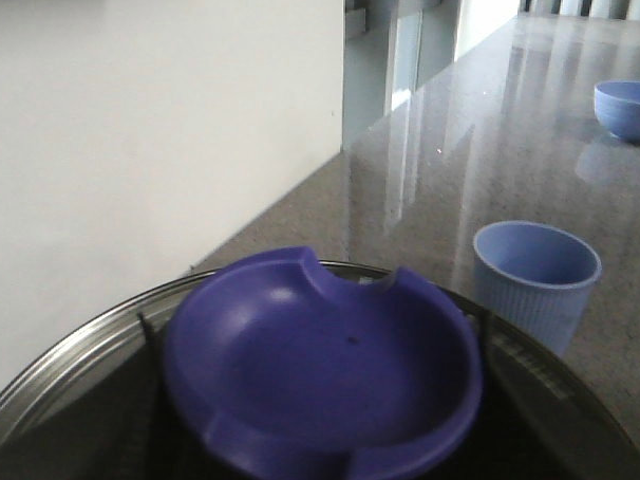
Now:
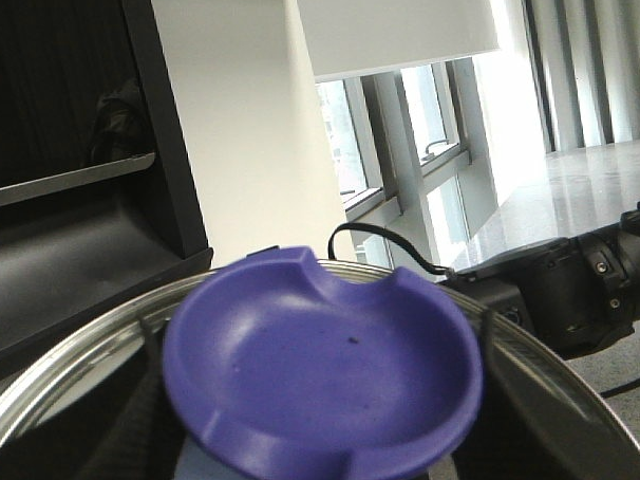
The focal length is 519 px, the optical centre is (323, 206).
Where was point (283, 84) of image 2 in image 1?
out of view
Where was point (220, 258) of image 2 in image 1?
out of view
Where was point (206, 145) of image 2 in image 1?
out of view
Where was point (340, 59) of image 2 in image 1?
out of view
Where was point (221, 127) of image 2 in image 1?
out of view
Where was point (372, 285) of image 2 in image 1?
moved
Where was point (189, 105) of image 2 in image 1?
out of view
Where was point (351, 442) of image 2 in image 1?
moved
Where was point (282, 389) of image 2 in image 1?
moved
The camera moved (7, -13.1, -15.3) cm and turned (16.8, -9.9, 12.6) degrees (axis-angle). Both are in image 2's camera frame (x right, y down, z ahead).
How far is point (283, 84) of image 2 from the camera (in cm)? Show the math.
In image 1: out of view, so can't triangulate
Estimated depth ≈ 76.1 cm
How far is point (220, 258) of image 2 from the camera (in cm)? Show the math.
In image 1: out of view, so can't triangulate
Estimated depth ≈ 62.9 cm
